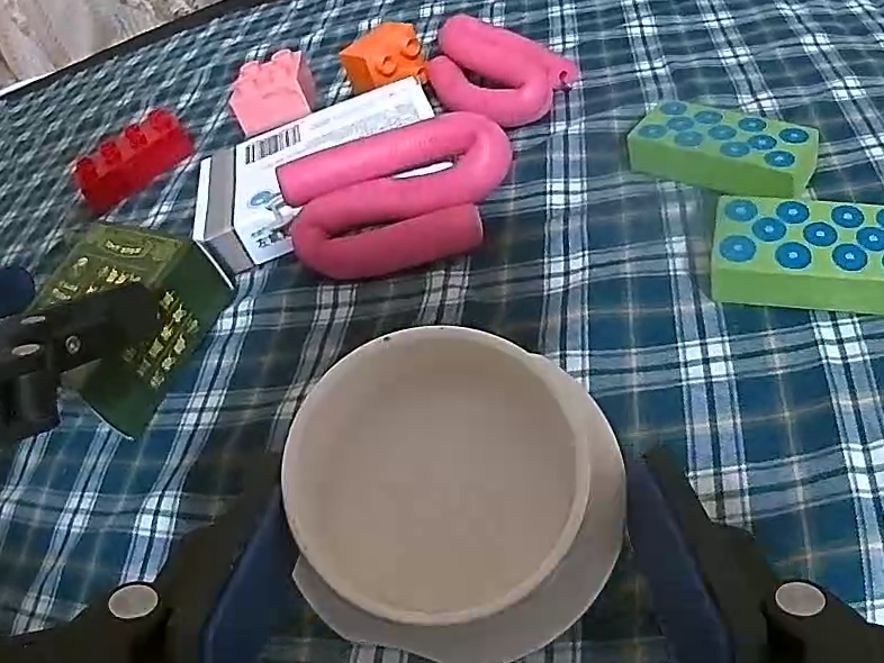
Under the convention that brightness falls off with distance from the lens in a depth image, which object shows up more brightly, the white cup or the pink plush toy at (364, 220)? Answer: the white cup
Towing the pink plush toy and the white cup away from the lens together, is the pink plush toy the trailing one? Answer: no
